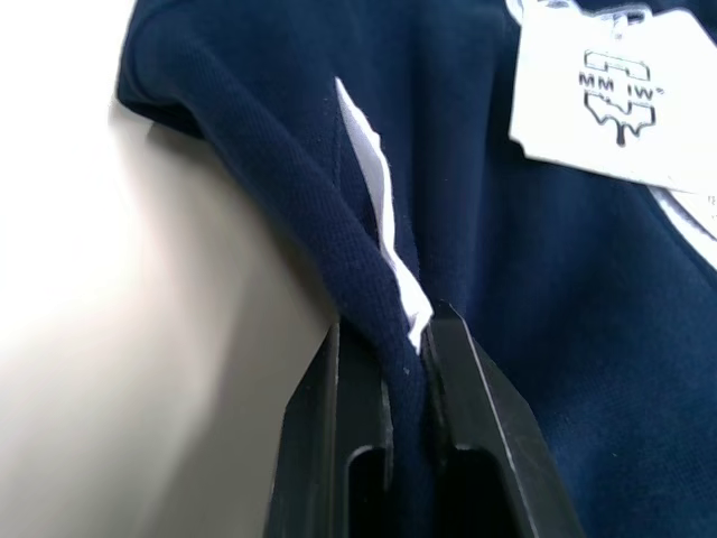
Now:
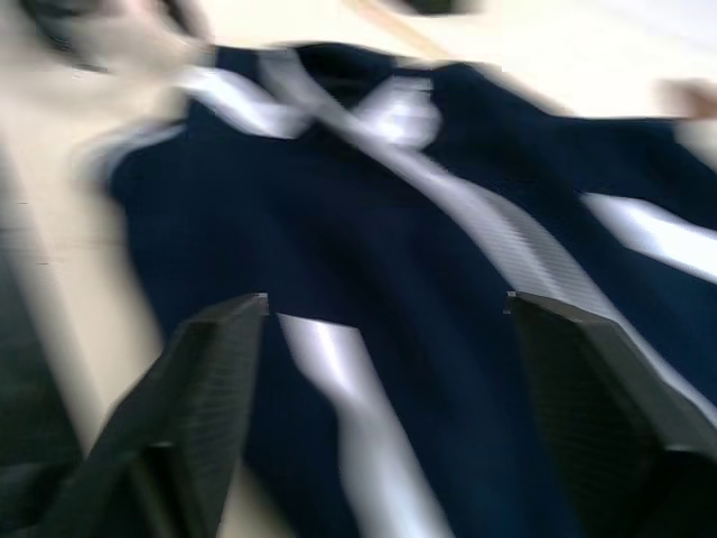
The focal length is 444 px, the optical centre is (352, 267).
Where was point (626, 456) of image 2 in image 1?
on the gripper
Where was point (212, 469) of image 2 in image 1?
on the gripper
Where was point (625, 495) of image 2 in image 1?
on the gripper
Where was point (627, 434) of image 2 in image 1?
on the gripper
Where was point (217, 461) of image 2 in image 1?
on the gripper
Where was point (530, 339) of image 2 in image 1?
on the gripper
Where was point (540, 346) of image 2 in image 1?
on the gripper
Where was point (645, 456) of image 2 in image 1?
on the gripper
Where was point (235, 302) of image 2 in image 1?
on the gripper
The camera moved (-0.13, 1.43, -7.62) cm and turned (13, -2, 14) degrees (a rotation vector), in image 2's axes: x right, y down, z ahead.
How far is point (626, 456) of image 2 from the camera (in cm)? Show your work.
Match in image 1: it moves with the camera, so can't triangulate
Estimated depth ~ 6.0 cm
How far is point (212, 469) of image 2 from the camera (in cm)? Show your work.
Match in image 1: it moves with the camera, so can't triangulate
Estimated depth ~ 6.6 cm
